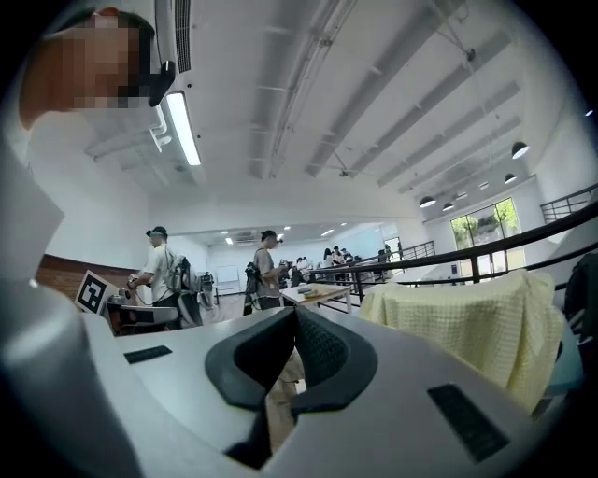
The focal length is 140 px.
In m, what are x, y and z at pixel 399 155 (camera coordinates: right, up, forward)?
(3.236, 2.533, 3.490)

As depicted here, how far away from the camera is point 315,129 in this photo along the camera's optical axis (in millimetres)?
2480

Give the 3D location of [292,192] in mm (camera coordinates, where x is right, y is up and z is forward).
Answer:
(-82, 1152, 3647)

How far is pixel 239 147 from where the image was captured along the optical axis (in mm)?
2435

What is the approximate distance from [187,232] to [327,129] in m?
3.743

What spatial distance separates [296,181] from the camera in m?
3.750

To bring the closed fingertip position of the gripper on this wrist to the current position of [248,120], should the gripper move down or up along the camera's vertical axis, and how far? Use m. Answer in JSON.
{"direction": "up", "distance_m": 2.011}

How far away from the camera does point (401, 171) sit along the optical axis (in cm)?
397.5

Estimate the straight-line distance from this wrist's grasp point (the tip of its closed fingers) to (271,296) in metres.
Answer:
1.696

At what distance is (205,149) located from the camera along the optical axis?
2.192 meters

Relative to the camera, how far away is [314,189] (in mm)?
3877

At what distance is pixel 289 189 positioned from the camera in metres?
3.633

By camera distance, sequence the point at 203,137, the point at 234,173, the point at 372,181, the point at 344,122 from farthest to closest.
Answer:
the point at 372,181 → the point at 234,173 → the point at 344,122 → the point at 203,137

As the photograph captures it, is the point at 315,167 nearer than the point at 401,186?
Yes

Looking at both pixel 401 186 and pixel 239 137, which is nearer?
pixel 239 137

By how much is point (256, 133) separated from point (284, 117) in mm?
683

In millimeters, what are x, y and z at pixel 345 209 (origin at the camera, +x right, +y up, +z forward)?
(1485, 805, 4098)

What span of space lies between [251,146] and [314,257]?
177.42 inches

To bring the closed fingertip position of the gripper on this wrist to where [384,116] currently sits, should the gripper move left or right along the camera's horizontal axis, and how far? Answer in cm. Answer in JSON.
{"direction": "right", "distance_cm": 195.6}

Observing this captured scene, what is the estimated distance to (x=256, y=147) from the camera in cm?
258.1

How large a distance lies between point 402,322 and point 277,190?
3650 mm

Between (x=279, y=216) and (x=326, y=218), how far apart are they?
1300 millimetres

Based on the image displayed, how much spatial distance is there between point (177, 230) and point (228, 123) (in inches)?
94.27

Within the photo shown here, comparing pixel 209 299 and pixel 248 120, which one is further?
pixel 209 299

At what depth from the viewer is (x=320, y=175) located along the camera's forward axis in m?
3.957

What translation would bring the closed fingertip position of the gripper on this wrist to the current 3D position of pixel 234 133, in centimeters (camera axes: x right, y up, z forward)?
(-109.6, 190.6, 200.9)

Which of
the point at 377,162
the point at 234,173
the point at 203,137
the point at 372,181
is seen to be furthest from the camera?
the point at 372,181
